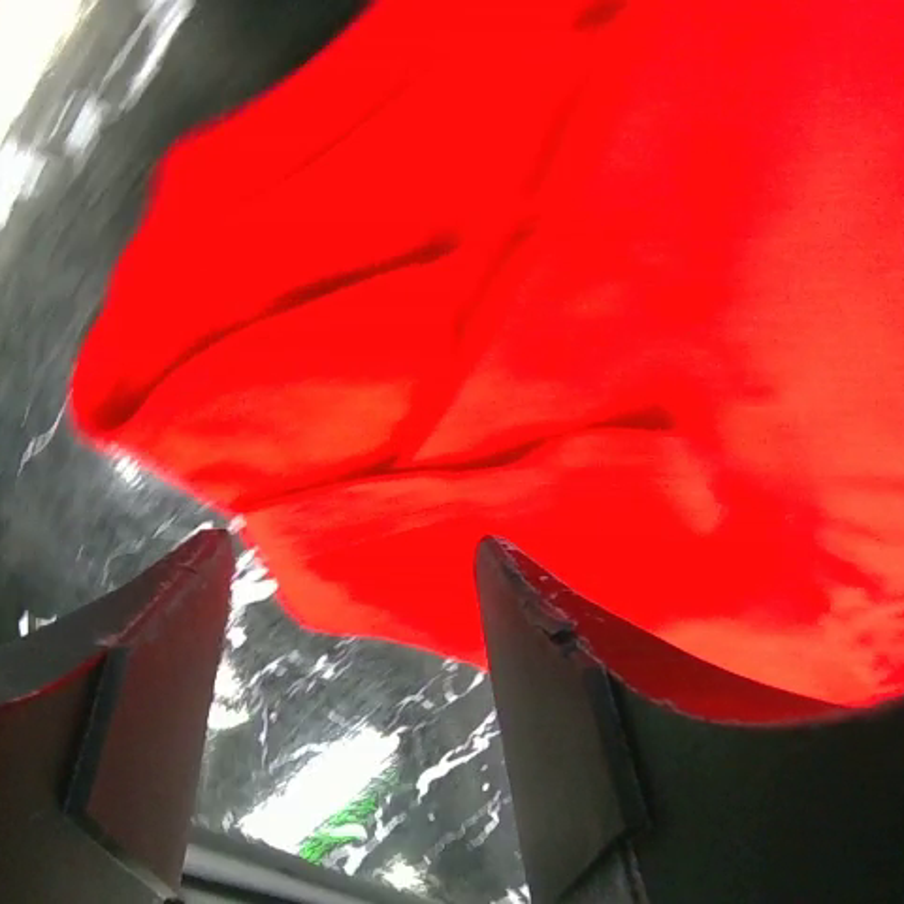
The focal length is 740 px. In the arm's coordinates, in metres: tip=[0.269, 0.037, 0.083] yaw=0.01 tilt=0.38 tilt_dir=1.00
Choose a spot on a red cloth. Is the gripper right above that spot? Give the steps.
Red cloth: at (582, 281)
Spot straight below the gripper: (305, 409)
Gap right in the image ≈ 0.076 m
Gap up in the image ≈ 0.033 m
Image right, in the arm's axes = (cos(yaw), sin(yaw)) = (cos(0.01), sin(0.01)) = (1.000, 0.010)
Image up, in the arm's axes = (-sin(yaw), cos(yaw)) = (-0.010, 1.000)
Move = gap right · image right + gap up · image up = 0.076 · (1.000, 0.010) + 0.033 · (-0.010, 1.000) = (0.076, 0.034) m
Goal = tip + move = (0.269, 0.037) + (0.076, 0.034) = (0.345, 0.071) m
Length of the move = √(0.076² + 0.034²) = 0.083 m
Lined up (within 0.02 m)? 0.083 ≥ 0.02, so no
